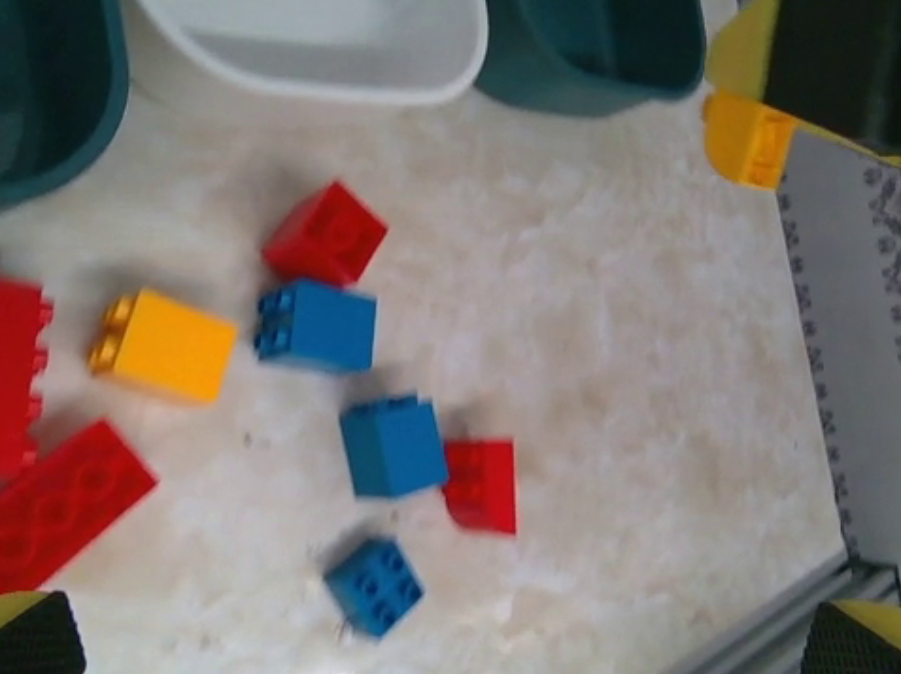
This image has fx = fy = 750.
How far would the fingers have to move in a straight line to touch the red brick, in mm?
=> 233 mm.
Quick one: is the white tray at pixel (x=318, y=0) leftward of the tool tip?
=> Yes.
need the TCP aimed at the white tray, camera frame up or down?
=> Up.
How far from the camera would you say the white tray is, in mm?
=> 359 mm.
